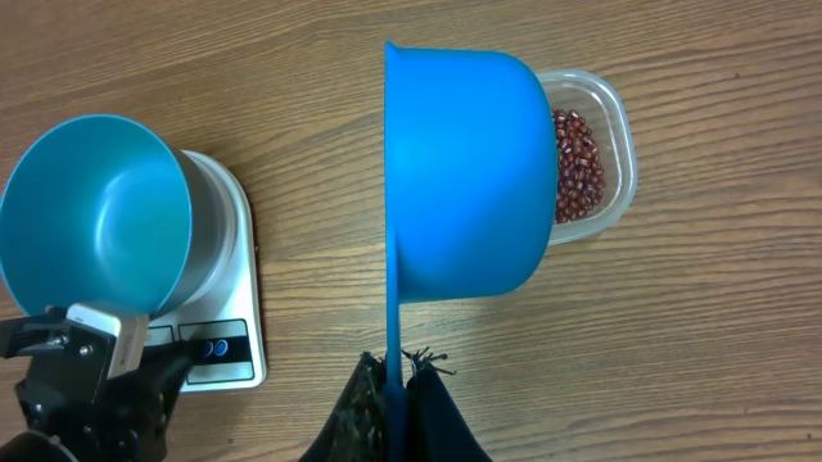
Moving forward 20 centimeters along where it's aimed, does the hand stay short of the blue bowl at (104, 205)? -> Yes
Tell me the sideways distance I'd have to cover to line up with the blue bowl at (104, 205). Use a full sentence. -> For the fingers to line up with the blue bowl at (104, 205), the hand should shift 27.3 centimeters left.
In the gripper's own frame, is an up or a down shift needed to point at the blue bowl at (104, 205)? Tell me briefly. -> You'd move down.
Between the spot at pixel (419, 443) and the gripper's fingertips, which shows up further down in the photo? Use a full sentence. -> The spot at pixel (419, 443) is further down in the photo.
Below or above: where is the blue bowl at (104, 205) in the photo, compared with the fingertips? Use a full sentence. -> In the photo, the blue bowl at (104, 205) is above the fingertips.
